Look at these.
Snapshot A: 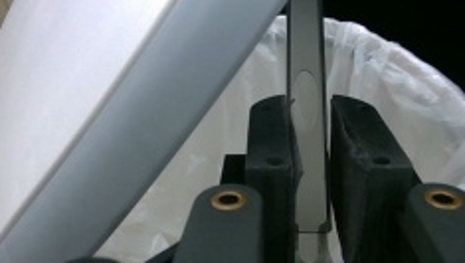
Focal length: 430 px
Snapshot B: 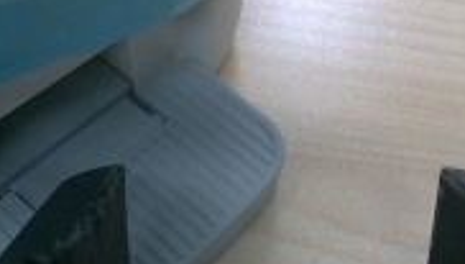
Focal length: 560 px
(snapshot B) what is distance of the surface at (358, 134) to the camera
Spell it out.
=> fifteen centimetres
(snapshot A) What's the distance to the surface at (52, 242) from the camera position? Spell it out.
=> eight centimetres
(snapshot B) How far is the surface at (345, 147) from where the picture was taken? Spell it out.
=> fourteen centimetres
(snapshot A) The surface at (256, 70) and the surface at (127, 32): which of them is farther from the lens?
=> the surface at (256, 70)
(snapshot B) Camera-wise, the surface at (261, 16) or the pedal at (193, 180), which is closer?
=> the pedal at (193, 180)
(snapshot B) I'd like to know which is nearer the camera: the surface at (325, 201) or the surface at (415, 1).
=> the surface at (325, 201)
